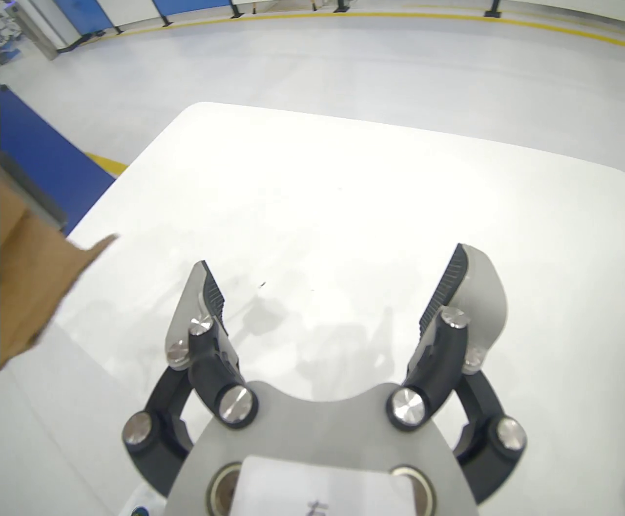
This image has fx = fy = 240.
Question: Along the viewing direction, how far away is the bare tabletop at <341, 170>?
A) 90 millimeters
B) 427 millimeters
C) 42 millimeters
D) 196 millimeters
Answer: B

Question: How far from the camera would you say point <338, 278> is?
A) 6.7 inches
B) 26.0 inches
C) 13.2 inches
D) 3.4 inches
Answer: C

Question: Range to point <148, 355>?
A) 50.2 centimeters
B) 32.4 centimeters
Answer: B

